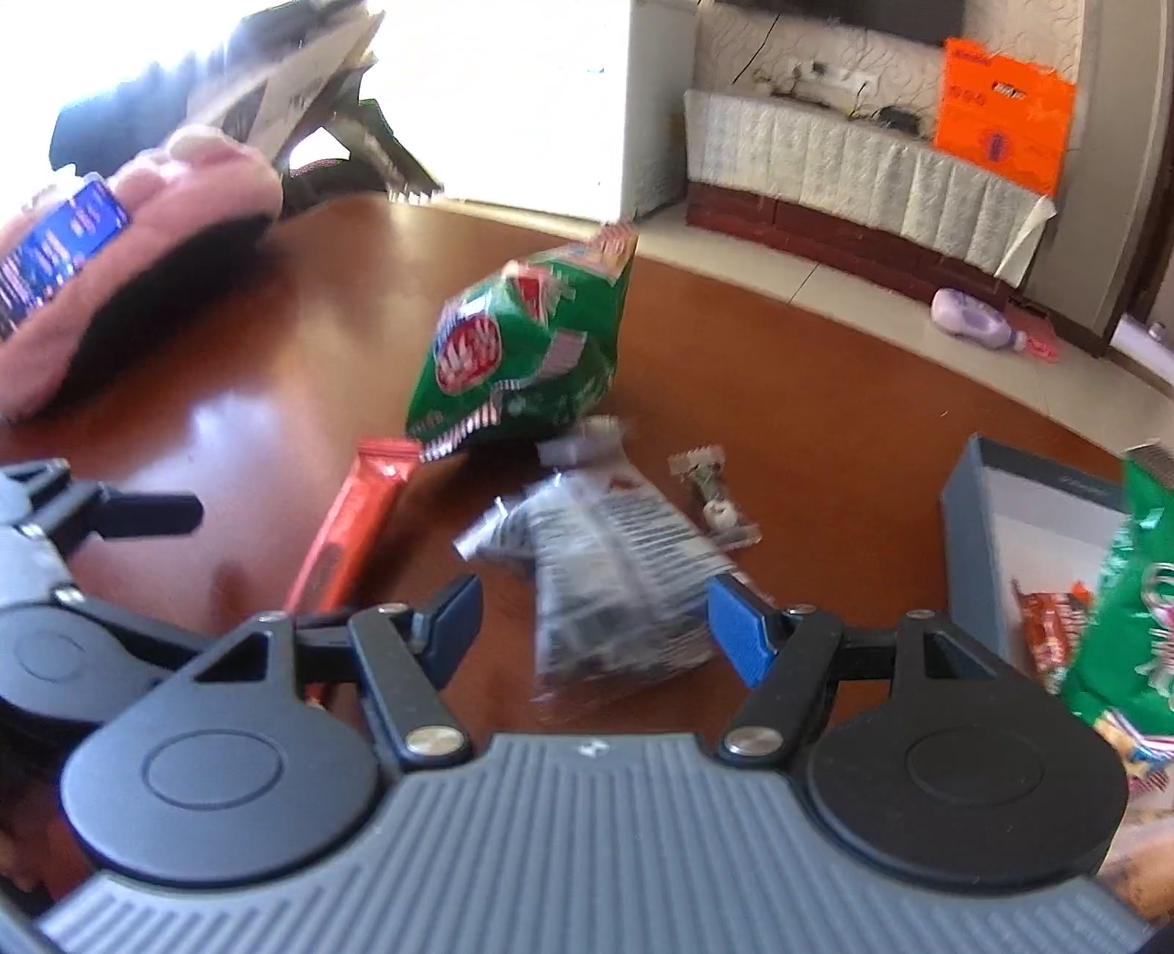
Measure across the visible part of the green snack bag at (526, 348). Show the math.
True size ≈ 7.1 cm
Edges: (499, 272), (556, 428)
Apparent size = √((556 − 499)² + (428 − 272)²) = 166 px
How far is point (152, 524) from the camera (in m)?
0.17
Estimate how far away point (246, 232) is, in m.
0.42
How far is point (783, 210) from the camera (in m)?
1.62
